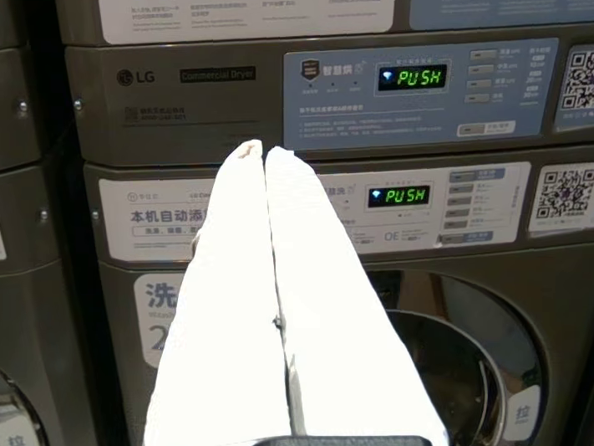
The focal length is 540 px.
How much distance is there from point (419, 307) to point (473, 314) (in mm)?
74

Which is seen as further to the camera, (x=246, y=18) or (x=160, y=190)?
(x=160, y=190)

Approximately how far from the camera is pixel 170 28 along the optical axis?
0.516 meters

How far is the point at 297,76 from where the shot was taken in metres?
0.556

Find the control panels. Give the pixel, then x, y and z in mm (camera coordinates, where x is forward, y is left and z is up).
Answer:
(413,90), at (583, -117, 137)

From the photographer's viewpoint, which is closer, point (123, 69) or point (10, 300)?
point (123, 69)

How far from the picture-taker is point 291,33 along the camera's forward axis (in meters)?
0.534

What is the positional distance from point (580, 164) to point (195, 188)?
17.27 inches

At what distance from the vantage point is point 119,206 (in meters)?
0.605

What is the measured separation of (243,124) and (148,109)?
0.101m

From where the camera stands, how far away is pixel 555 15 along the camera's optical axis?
0.576 metres

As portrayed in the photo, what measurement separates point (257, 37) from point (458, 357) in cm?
51.7

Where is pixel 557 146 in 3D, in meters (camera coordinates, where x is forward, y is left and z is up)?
(0.654, -0.286, 0.086)

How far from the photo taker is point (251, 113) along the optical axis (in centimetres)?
56.8

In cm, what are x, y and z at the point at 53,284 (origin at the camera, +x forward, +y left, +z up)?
(66.6, 31.0, -7.9)

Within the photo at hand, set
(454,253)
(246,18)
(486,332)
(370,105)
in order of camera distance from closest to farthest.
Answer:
(246,18) → (370,105) → (454,253) → (486,332)

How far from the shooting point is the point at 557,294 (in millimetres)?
764

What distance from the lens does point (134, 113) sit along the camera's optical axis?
0.553m
